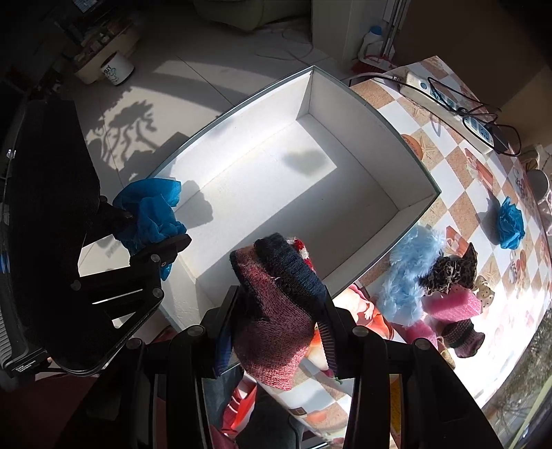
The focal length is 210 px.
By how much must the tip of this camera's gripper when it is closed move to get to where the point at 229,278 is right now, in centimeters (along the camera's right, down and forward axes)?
(-6.3, 1.9, 13.8)

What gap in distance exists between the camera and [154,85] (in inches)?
39.39

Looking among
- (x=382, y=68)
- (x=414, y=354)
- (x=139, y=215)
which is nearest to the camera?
(x=414, y=354)

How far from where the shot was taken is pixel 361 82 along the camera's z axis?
30.4 centimetres

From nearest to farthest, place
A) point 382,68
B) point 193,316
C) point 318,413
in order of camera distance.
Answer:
1. point 193,316
2. point 318,413
3. point 382,68

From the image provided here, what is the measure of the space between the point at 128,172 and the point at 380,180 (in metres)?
1.24

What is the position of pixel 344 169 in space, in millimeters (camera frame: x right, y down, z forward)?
(90, -91, 272)

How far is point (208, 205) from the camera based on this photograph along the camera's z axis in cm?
27.8

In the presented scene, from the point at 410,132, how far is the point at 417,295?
0.26 meters

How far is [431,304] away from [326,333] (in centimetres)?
26.4

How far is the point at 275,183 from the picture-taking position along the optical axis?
277mm

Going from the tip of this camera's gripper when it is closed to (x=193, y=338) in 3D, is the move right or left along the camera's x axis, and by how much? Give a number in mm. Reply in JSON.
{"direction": "left", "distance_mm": 34}

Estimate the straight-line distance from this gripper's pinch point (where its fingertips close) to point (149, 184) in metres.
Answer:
0.15

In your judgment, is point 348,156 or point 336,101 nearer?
point 336,101

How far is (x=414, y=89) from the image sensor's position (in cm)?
24.8

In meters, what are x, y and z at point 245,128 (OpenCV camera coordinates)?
(-0.039, -0.128, 0.230)

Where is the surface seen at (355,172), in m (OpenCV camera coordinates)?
(0.106, -0.087, 0.270)

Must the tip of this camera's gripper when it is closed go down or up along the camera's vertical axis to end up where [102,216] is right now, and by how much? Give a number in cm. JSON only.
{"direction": "up", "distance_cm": 5.0}

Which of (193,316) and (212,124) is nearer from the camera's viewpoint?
(212,124)

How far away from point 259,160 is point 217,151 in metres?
0.07

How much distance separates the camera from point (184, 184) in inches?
9.64

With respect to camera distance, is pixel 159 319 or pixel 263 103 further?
pixel 159 319

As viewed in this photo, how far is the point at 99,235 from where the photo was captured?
0.378ft

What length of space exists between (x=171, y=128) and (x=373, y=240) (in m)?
1.15

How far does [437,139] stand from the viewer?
0.27m

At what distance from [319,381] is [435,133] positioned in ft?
1.45

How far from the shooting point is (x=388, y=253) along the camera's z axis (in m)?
0.26
